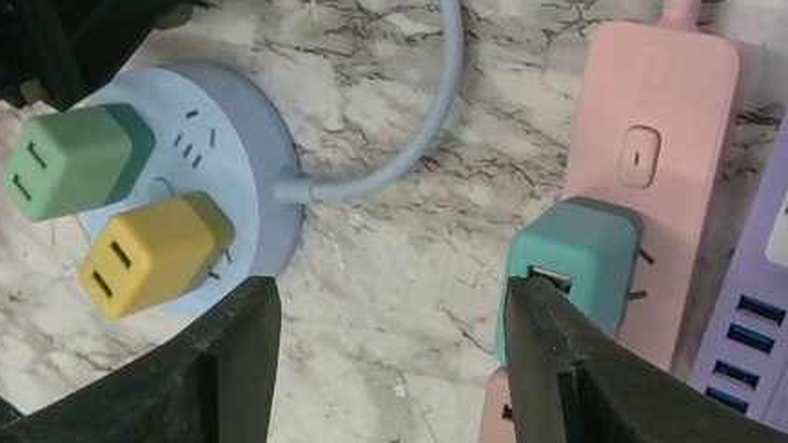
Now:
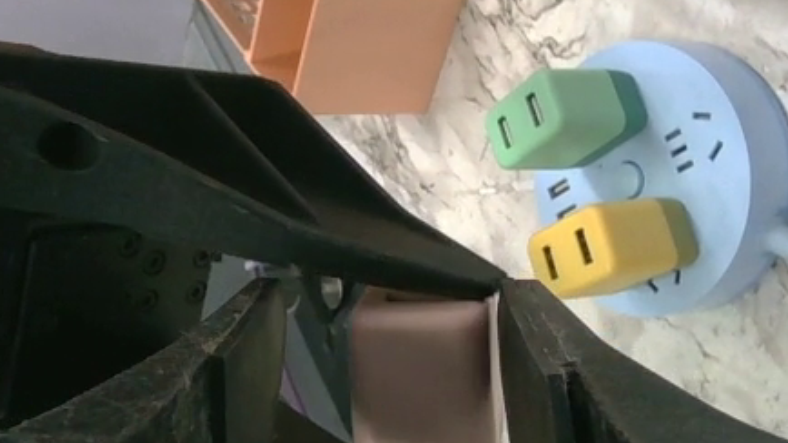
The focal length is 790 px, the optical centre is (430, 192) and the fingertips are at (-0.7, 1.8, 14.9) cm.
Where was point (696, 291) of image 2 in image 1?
[244, 262]
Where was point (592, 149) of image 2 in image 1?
[116, 178]
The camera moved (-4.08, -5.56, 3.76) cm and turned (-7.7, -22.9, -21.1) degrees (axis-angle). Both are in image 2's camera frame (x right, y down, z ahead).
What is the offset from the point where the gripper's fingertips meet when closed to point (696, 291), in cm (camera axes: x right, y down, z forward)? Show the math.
In image 1: (244, 262)
Lens distortion: small
Without the rotation = (244, 262) rotated by (7.7, 22.9, 21.1) degrees = (565, 144)
Parallax in y = 144 - 291 = -147 px
Pixels from centre = 144 - 192 = -48 px
Depth = (focal length × move down - pixels from centre × move ahead) / parallax = (790 × (-5.56) - (-48) × 3.76) / (-147) = (-4392.4 - (-180.48)) / (-147) = -4211.92 / (-147) = 28.7 cm
Right of the camera = (x - centre x) × depth / focal length = (696 - 430) × 28.7 / 790 = 9.7 cm
Down from the camera = (y - centre y) × depth / focal length = (291 - 192) × 28.7 / 790 = 3.6 cm
From the fingertips = (right, down, depth) - fingertips = (9.7, 3.6, 28.7) - (-0.7, 1.8, 14.9) = (10.4, 1.8, 13.8) cm
Between the fingers? no
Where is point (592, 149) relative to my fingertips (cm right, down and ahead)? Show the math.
In image 1: (116, 178)
Lens distortion: small
Without the rotation = (116, 178) rotated by (7.7, 22.9, 21.1) degrees = (482, 26)
Parallax in y = 26 - 149 = -123 px
Pixels from centre = 26 - 192 = -166 px
Depth = (focal length × move down - pixels from centre × move ahead) / parallax = (790 × (-5.56) - (-166) × 3.76) / (-123) = (-4392.4 - (-624.16)) / (-123) = -3768.24 / (-123) = 30.6 cm
Right of the camera = (x - centre x) × depth / focal length = (592 - 430) × 30.6 / 790 = 6.3 cm
Down from the camera = (y - centre y) × depth / focal length = (149 - 192) × 30.6 / 790 = -1.7 cm
From the fingertips = (right, down, depth) - fingertips = (6.3, -1.7, 30.6) - (-0.7, 1.8, 14.9) = (7.0, -3.5, 15.7) cm
Between the fingers? no
